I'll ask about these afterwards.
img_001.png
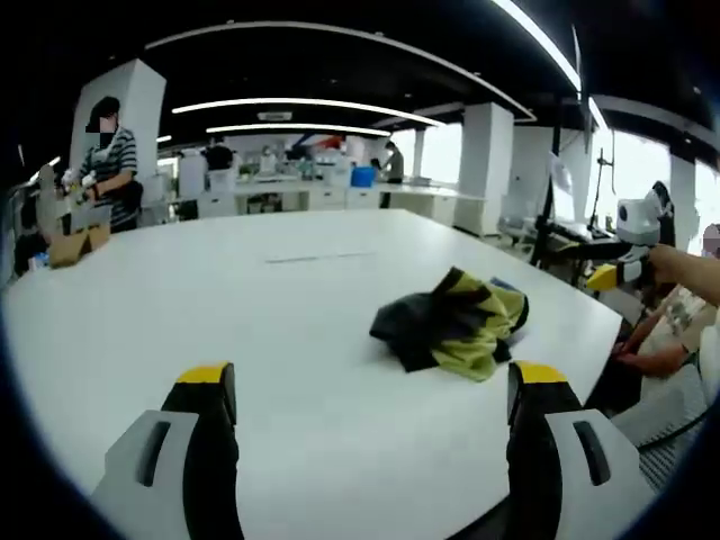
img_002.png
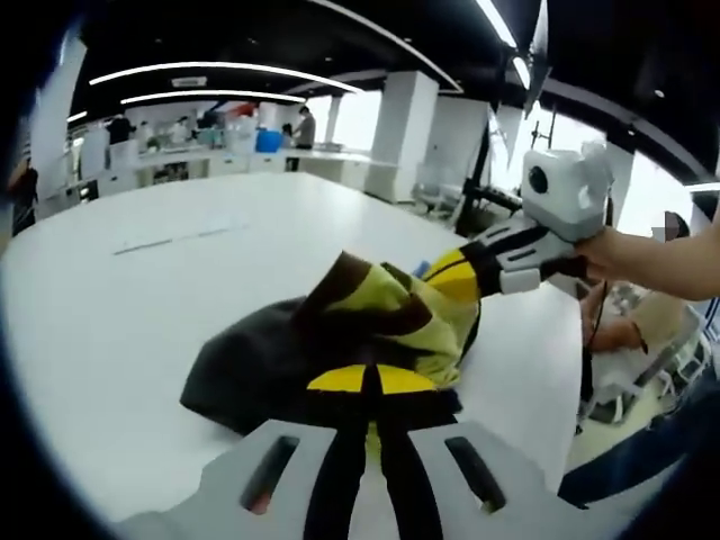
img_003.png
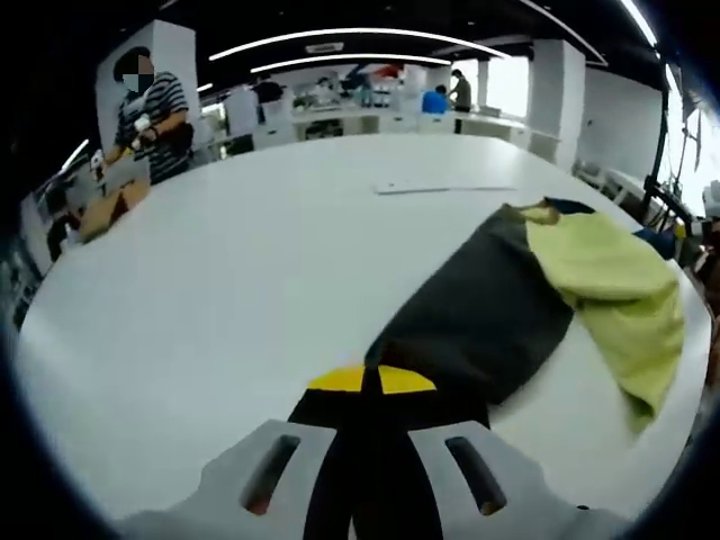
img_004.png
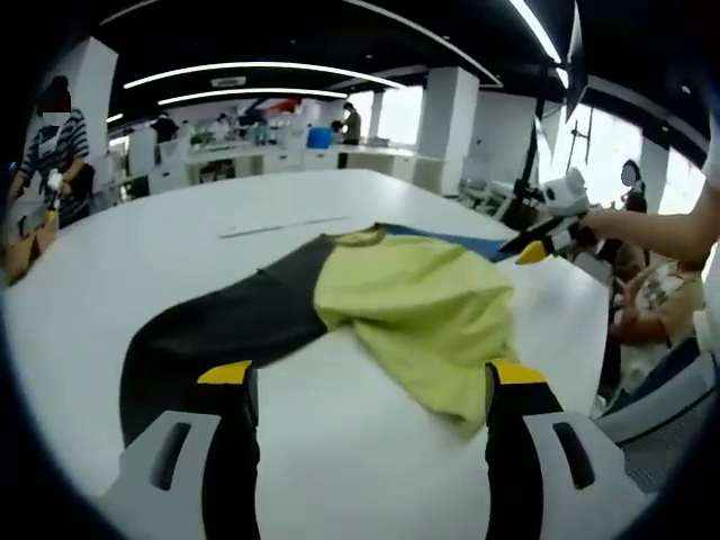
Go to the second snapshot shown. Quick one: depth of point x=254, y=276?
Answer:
~0.27 meters.
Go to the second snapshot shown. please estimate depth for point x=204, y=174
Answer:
~1.80 meters.
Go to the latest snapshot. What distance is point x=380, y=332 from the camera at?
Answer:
~0.24 meters.
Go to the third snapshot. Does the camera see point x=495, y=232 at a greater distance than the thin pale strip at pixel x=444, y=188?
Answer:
No.
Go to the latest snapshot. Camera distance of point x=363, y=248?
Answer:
~0.39 meters.
